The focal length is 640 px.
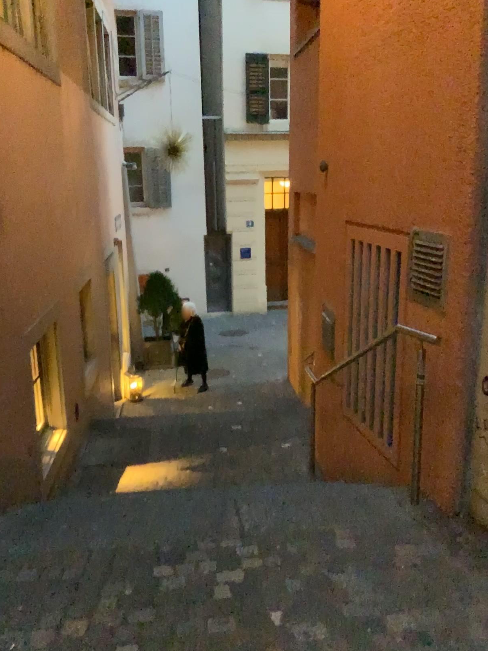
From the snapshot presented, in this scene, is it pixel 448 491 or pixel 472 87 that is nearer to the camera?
pixel 472 87

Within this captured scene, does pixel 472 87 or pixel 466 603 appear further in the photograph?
pixel 472 87

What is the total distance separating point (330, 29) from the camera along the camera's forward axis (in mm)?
4301

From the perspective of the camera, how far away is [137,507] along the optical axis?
10.7 feet

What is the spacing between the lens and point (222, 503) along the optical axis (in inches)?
127

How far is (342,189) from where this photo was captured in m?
4.30

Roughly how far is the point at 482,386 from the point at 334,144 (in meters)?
2.28

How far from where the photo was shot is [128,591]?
8.13ft

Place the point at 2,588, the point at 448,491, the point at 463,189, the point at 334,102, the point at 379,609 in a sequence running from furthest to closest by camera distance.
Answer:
the point at 334,102 → the point at 448,491 → the point at 463,189 → the point at 2,588 → the point at 379,609

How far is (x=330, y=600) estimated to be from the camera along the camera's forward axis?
2.36 meters

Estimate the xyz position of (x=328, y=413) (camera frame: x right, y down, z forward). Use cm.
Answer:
(60, 62, 455)

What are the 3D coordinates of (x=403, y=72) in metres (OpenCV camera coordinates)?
(0.80, -1.27, 3.24)

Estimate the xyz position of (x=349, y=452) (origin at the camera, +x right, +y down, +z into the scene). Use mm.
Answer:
(722, 872, 4400)

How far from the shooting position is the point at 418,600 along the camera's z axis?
2344 mm

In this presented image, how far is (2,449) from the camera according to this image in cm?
332

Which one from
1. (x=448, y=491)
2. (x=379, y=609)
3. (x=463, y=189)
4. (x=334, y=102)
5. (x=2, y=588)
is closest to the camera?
(x=379, y=609)

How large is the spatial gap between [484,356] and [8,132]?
305 centimetres

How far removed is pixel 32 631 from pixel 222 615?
2.18ft

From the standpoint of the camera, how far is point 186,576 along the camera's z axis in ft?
8.44

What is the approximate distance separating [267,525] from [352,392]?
1.51 metres

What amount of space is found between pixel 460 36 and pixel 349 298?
1880mm

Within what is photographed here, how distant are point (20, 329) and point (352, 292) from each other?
6.85 ft

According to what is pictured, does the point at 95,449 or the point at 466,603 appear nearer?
the point at 466,603
